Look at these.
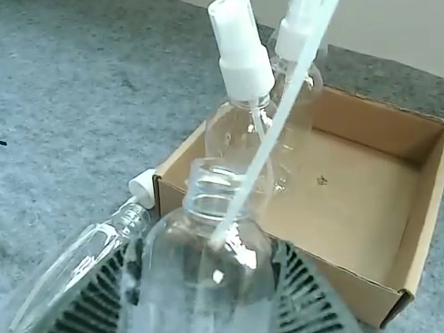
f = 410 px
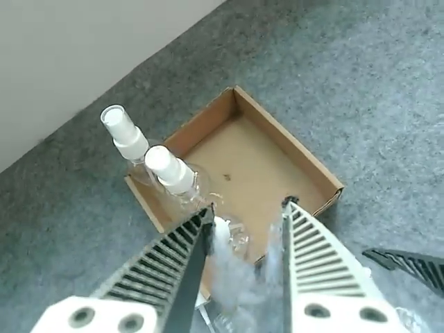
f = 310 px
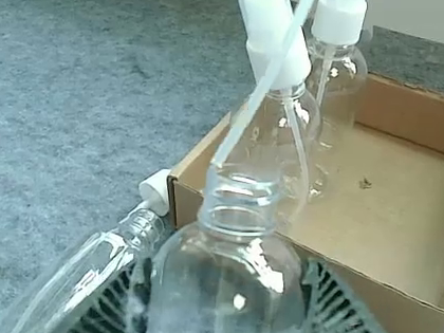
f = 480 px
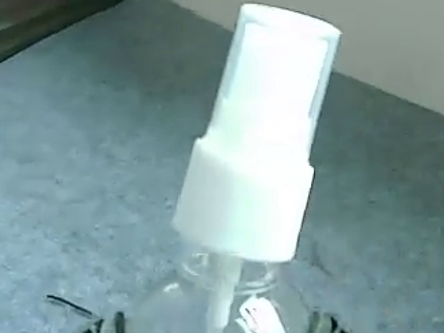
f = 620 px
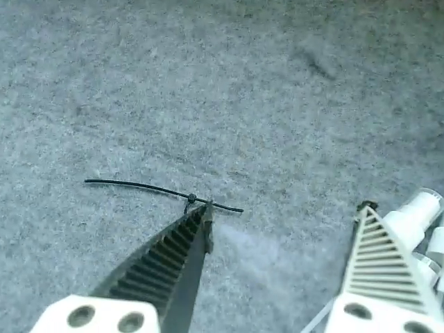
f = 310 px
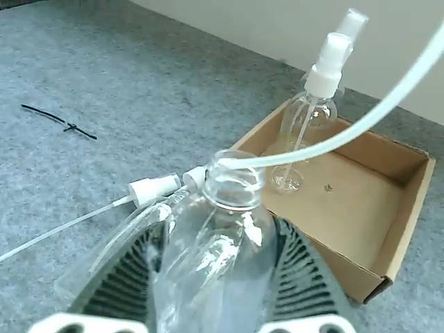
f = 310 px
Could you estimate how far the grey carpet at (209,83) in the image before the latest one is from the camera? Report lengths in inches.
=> 9.4 inches, roughly.
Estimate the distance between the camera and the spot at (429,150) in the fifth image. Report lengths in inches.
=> I'd estimate 8.2 inches.
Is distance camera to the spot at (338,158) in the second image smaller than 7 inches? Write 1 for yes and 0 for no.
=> 0
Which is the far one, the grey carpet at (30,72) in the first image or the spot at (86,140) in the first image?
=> The grey carpet at (30,72) in the first image is further.
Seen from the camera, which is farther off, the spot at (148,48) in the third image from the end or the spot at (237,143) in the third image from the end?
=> The farther one is the spot at (148,48) in the third image from the end.
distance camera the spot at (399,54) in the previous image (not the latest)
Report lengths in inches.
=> I'd say 9.3 inches.
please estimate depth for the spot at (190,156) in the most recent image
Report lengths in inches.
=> It's 12.7 inches away.
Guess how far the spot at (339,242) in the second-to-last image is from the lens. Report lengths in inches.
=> 7.5 inches from the camera.
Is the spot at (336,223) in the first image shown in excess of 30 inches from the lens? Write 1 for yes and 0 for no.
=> 0
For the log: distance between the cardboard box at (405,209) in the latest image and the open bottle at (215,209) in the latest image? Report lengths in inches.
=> Straight line: 8.3 inches.
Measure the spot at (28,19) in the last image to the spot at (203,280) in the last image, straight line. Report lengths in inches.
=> About 24.0 inches, straight-line.
